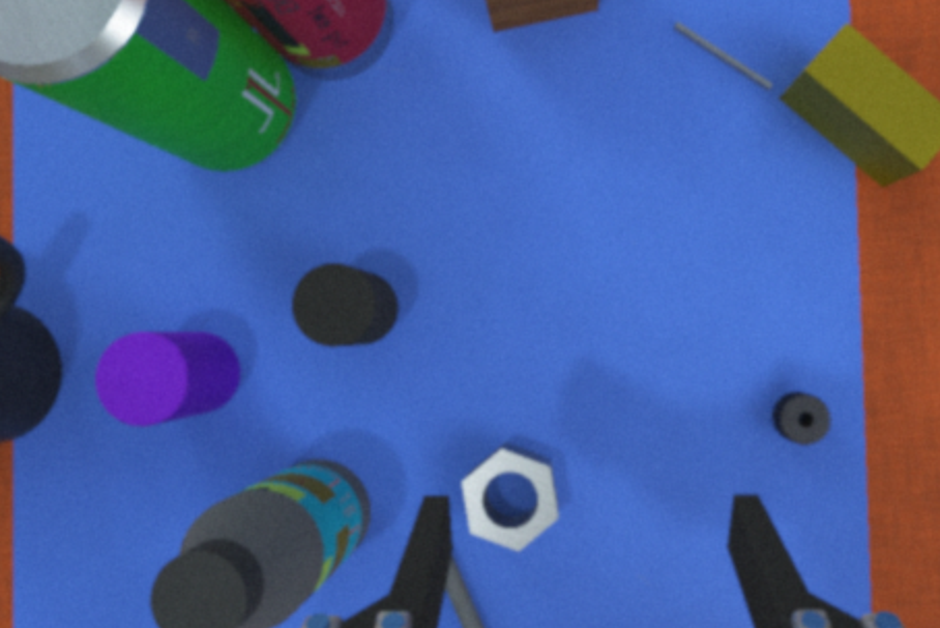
How far do the fingertips need to slide left or right to match up with the gear? (in cm) A rough figure will do.
Answer:
Something like 10 centimeters to the right.
Is the cylinder @ 344,305 within 4.4 centimeters of the gripper's line of approach? (Y/N)
Answer:
N.
Side offset from my fingertips to the bottle @ 259,554? (in cm) A rough figure will do.
Answer:
Something like 11 centimeters to the left.
